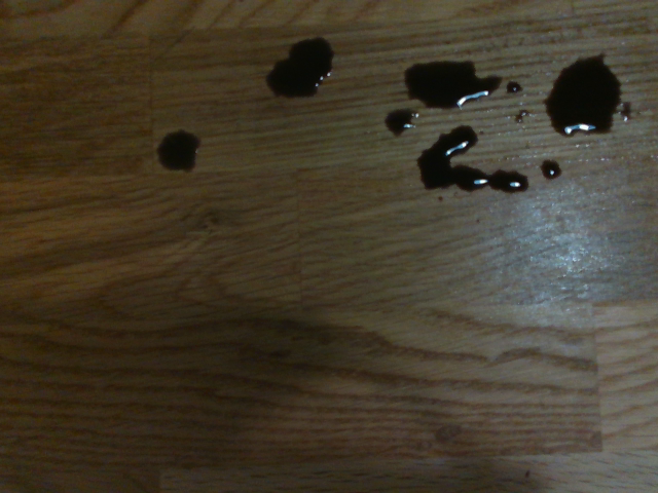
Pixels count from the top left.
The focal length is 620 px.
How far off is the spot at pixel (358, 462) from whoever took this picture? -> I'd say 22.4 cm.
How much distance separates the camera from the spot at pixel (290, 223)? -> It's roughly 22.9 cm from the lens.
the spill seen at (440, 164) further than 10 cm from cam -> Yep.
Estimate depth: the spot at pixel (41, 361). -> About 22.7 cm from the camera.
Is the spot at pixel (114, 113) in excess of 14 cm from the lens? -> Yep.
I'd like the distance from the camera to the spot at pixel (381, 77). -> The depth is 23.2 cm.
